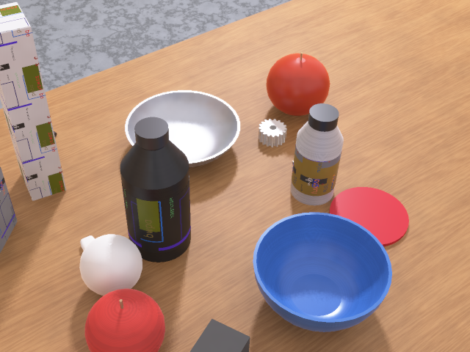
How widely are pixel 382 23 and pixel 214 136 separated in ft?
1.256

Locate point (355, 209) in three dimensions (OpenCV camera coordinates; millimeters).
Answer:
(131, 37, 705)

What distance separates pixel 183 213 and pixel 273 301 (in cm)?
12.7

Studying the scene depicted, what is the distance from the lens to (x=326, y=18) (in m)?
1.003

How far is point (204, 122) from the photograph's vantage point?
800mm

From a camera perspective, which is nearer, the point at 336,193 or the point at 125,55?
the point at 336,193

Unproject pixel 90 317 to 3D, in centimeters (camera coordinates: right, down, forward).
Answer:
(-12.1, 11.9, 53.9)

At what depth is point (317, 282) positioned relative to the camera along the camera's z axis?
63.2cm

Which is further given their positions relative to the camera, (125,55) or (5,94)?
(125,55)

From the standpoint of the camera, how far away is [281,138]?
2.546 ft

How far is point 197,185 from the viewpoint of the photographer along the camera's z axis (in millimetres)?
730

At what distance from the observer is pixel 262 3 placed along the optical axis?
234.9 cm

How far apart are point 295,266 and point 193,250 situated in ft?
0.347

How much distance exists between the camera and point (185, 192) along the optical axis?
605mm

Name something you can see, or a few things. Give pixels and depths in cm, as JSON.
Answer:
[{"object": "gear", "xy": [272, 133], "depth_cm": 77.4}, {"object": "ball", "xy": [110, 264], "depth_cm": 58.0}]

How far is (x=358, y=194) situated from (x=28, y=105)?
1.191 feet

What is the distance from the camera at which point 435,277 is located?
646 mm

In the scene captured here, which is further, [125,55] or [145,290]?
[125,55]
